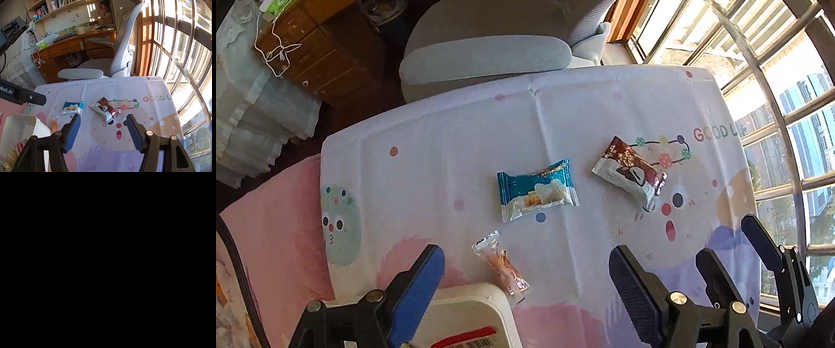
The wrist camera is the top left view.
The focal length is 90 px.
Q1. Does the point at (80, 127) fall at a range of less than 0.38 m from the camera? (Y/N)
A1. Y

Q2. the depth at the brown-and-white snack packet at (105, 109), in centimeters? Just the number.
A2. 24.9

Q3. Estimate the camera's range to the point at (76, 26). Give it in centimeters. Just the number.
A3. 114.3

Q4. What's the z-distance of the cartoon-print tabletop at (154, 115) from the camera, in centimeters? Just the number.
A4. 22.8

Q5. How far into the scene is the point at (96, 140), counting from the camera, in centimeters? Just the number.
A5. 20.5

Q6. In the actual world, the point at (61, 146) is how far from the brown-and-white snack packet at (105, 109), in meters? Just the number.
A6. 0.198

